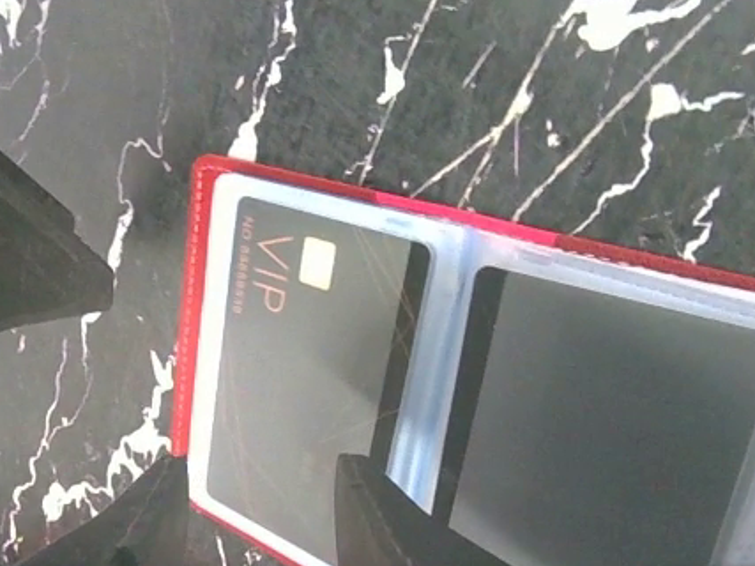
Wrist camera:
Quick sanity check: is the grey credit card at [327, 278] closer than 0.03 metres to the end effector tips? no
